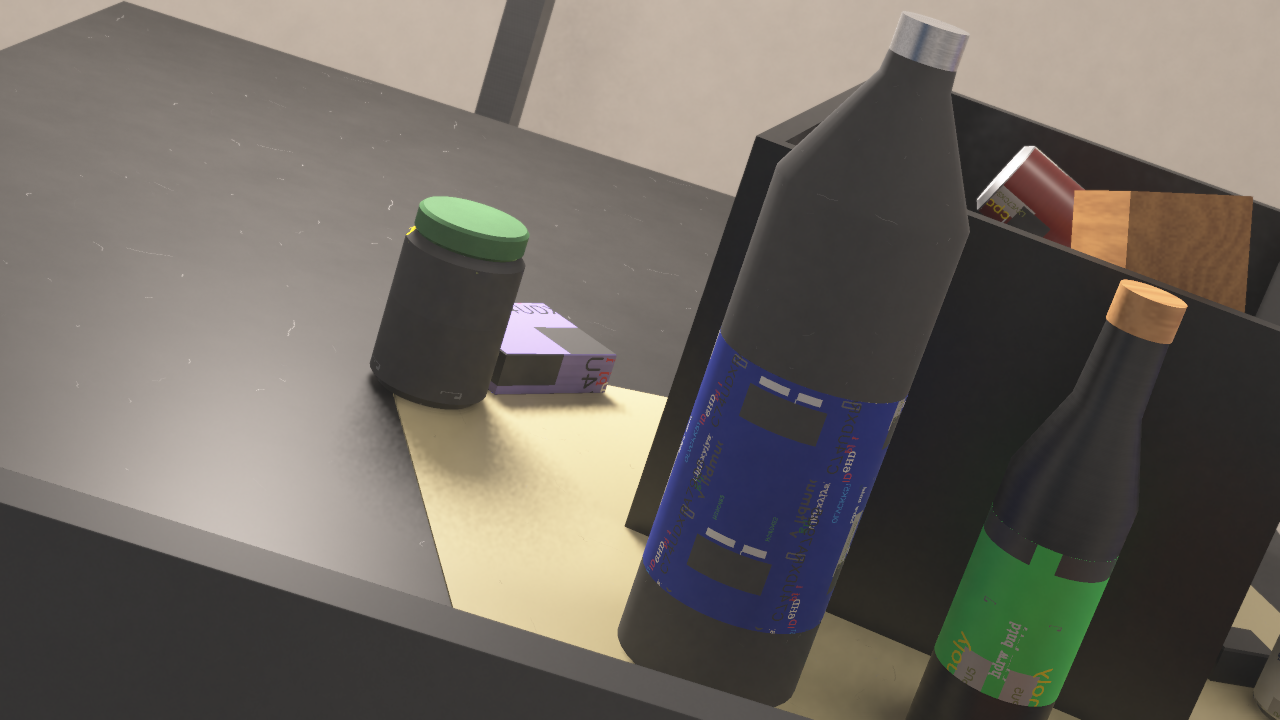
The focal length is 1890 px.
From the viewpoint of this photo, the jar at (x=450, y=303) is 1.044 meters away.
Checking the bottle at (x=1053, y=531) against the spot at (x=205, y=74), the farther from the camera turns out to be the spot at (x=205, y=74).
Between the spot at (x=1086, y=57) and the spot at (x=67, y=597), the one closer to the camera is the spot at (x=67, y=597).
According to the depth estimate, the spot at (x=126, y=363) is 1.001 meters from the camera.
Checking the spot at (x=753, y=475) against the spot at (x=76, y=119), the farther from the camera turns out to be the spot at (x=76, y=119).
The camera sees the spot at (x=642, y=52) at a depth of 4.062 meters.
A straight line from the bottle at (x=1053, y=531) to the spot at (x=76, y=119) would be 0.852 meters long.
